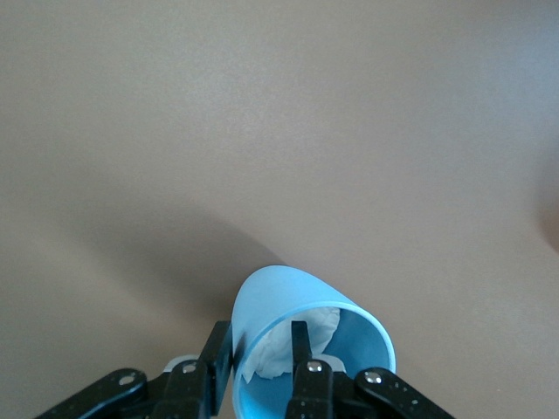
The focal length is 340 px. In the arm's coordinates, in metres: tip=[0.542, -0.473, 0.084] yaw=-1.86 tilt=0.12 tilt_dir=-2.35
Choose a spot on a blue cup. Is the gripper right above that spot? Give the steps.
Blue cup: at (276, 292)
Going straight down, the gripper lands at: (255, 279)
Gap right in the picture: about 0.009 m
Gap up in the picture: about 0.018 m, after correcting for the viewing angle (in raw pixels, the point is below the landing spot)
Picture right, in the arm's axes = (cos(yaw), sin(yaw)) = (cos(-1.86), sin(-1.86)) = (-0.285, -0.958)
Picture up, in the arm's axes = (-sin(yaw), cos(yaw)) = (0.958, -0.285)
Move = gap right * picture right + gap up * picture up = 0.009 * (-0.285, -0.958) + 0.018 * (0.958, -0.285) = (0.015, -0.014) m
Goal = tip + move = (0.542, -0.473) + (0.015, -0.014) = (0.557, -0.487) m
Distance to move = sqrt(0.015^2 + (-0.014)^2) = 0.021 m
Lined up (within 0.02 m)? 0.021 >= 0.02, so no
